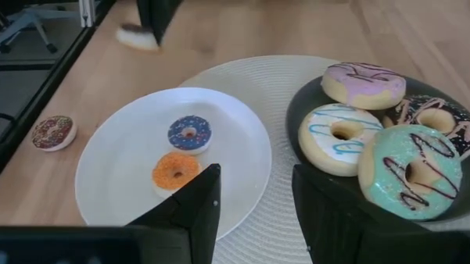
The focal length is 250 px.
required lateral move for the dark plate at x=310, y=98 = right
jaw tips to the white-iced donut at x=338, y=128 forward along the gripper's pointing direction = 14.7 centimetres
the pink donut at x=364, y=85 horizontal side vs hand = right
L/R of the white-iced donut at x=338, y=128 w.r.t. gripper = right
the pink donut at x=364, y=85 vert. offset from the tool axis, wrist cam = 1.9 centimetres up
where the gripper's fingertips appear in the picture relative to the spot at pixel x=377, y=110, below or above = below
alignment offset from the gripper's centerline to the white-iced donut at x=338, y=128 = 9.7 centimetres right, 2.3 centimetres down
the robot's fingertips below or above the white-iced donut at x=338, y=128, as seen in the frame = below
